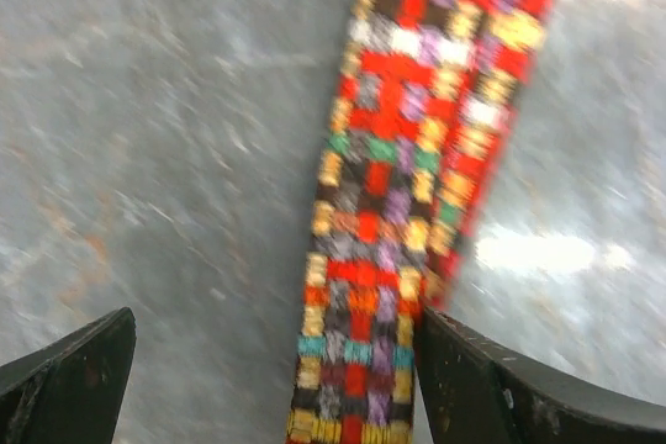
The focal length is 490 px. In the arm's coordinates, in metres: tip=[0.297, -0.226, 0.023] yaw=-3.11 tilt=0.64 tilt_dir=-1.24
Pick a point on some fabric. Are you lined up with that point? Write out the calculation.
Fabric: pixel (445, 35)
Going straight down, the gripper lands at: (281, 305)
Gap right in the picture ≈ 0.046 m
Gap up in the picture ≈ 0.080 m
Picture right, in the arm's axes = (cos(yaw), sin(yaw)) = (cos(-3.11), sin(-3.11)) = (-1.000, -0.032)
Picture up, in the arm's axes = (-sin(yaw), cos(yaw)) = (0.032, -1.000)
Move = gap right * picture right + gap up * picture up = 0.046 * (-1.000, -0.032) + 0.080 * (0.032, -1.000) = (-0.043, -0.081) m
New position = tip + move = (0.297, -0.226) + (-0.043, -0.081) = (0.254, -0.307) m
Length of the move = sqrt((-0.043)^2 + (-0.081)^2) = 0.092 m
Lined up (within 0.02 m)? 0.092 >= 0.02, so no
